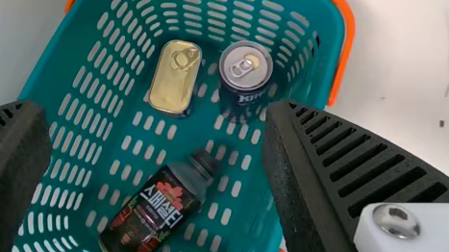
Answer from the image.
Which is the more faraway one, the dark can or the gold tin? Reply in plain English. The gold tin sits farther back.
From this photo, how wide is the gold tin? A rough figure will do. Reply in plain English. 6 cm wide.
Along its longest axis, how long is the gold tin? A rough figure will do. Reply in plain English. It's about 10 cm long.
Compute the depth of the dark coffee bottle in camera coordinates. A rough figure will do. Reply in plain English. Somewhere near 42 cm.
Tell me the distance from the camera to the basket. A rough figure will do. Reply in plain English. 43 cm from the camera.
